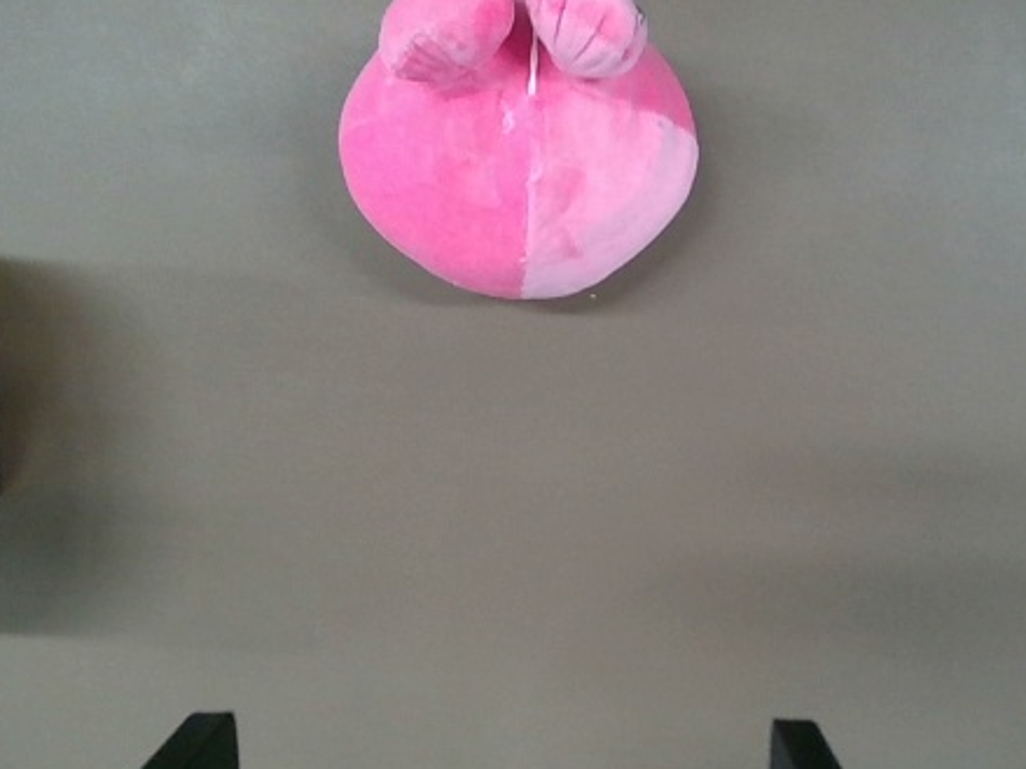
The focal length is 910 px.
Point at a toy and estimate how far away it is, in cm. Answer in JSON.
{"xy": [517, 139], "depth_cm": 41.1}
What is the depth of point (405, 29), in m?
0.359
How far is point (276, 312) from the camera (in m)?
0.572
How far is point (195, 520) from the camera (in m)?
0.602
